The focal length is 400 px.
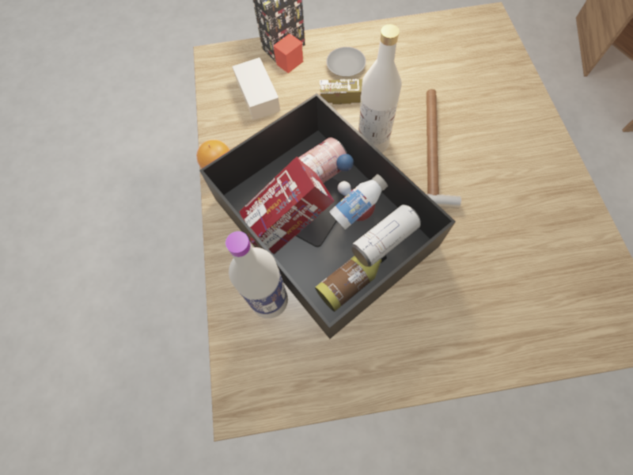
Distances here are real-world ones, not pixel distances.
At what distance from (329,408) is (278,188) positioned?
1.364 feet

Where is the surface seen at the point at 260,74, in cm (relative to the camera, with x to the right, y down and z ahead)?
(-13.7, -40.0, 97.9)

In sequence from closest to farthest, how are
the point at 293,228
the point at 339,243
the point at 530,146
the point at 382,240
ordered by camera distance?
1. the point at 382,240
2. the point at 293,228
3. the point at 339,243
4. the point at 530,146

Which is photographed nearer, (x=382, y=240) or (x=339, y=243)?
(x=382, y=240)

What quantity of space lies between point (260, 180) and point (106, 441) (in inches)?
41.58

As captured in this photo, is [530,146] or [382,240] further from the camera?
[530,146]

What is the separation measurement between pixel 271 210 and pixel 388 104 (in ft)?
1.016

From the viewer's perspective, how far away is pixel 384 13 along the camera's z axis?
2.062 meters

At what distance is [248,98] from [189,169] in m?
0.863

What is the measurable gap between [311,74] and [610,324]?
864 millimetres

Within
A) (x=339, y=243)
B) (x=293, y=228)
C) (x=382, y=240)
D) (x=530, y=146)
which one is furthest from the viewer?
(x=530, y=146)

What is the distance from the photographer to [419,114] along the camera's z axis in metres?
0.974

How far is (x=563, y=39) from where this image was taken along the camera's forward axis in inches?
76.70

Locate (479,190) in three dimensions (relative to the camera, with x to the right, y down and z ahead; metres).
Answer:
(0.362, -0.104, 0.886)

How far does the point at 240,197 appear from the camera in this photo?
0.896 meters

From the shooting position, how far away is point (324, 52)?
41.96 inches

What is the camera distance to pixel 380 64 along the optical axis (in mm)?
721

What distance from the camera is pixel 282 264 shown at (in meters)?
0.830

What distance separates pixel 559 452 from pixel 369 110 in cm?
122.5

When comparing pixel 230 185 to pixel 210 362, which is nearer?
pixel 210 362

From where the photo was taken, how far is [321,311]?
0.787 m

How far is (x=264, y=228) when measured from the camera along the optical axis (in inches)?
29.77

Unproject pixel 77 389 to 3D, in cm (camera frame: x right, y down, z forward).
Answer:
(-82.3, 52.5, 138.0)
